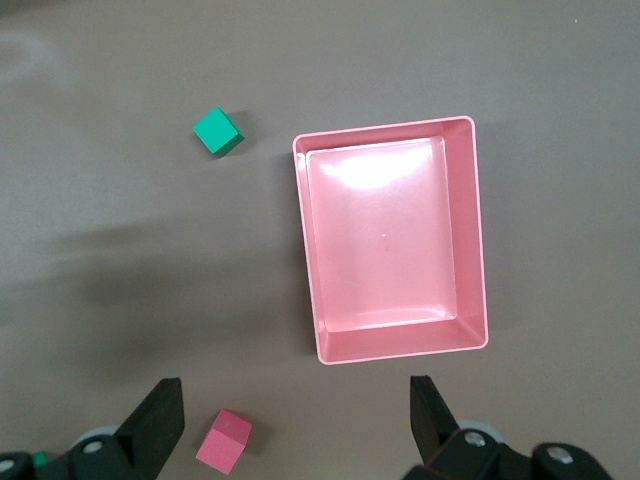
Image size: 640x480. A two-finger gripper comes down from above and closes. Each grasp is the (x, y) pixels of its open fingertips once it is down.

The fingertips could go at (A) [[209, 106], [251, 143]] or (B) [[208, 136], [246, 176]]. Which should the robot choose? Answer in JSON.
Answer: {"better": "A", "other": "finger_hits_object"}

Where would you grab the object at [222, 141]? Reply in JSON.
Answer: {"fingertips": [[203, 148], [239, 118]]}

